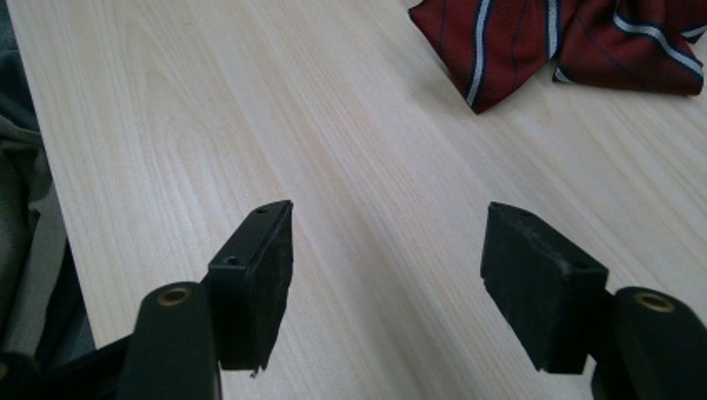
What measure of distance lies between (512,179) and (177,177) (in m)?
0.168

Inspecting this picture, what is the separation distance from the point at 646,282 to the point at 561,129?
0.078 metres

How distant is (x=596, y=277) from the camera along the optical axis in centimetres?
6.7

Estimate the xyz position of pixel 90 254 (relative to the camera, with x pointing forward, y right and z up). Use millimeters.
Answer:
(178, -130, -27)

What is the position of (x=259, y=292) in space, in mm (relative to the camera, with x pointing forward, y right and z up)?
(75, -19, -19)

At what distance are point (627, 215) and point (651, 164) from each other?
30mm

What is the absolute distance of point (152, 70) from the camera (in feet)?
0.696

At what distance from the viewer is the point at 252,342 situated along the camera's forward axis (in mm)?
73

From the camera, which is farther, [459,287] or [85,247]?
[85,247]

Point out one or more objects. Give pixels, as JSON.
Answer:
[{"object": "red striped bow tie", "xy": [551, 42]}]

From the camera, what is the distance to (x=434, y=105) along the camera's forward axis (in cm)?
18.9

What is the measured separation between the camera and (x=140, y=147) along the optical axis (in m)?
0.196

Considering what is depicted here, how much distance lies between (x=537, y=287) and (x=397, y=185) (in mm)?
105

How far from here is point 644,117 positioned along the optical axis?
178mm

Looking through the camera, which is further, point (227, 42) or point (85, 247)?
point (227, 42)

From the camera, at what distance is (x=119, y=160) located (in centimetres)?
19.4

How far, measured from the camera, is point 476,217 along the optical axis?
16.8 cm

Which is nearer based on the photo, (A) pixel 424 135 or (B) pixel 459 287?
(B) pixel 459 287
